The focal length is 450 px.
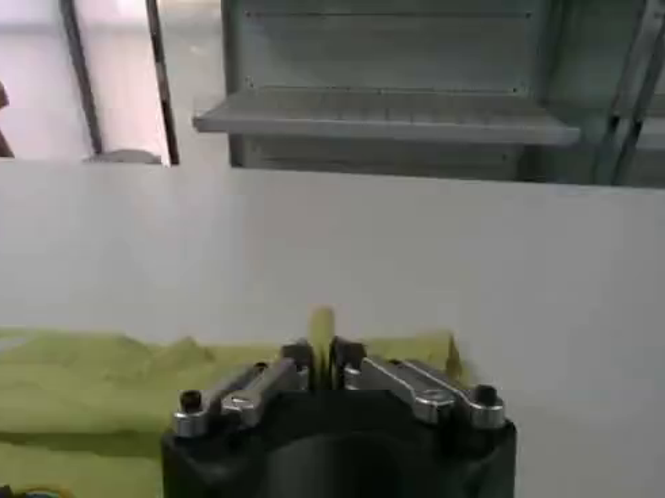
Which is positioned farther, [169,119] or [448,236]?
[169,119]

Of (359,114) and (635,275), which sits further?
(359,114)

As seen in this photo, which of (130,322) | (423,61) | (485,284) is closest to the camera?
(130,322)

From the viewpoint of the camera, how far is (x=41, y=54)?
1.696 metres

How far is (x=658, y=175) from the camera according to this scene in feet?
4.129

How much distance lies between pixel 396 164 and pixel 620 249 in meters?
1.048

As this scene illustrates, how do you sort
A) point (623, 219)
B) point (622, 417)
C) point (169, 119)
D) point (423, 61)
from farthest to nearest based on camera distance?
point (423, 61)
point (169, 119)
point (623, 219)
point (622, 417)

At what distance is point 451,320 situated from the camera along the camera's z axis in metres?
0.305

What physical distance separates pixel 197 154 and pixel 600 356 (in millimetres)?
1180

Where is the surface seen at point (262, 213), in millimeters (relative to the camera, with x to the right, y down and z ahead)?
(-72, -36, 454)

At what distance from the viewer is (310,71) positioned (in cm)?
135.9

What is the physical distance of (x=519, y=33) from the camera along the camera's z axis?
1.246 m

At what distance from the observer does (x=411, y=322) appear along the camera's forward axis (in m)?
0.300

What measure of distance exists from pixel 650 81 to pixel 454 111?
1.330 ft

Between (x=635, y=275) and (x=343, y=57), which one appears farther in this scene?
(x=343, y=57)

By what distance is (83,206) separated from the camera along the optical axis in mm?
463

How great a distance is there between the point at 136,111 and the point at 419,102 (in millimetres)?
1129

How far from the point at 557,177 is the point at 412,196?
1028mm

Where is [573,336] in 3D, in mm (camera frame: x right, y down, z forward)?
(154, 56, 292)

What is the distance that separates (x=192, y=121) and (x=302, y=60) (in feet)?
1.417

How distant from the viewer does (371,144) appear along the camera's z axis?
1.392m

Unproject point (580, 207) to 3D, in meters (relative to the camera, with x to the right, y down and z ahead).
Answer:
(0.257, -0.043, 0.476)

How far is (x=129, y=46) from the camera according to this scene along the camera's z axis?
5.297 ft
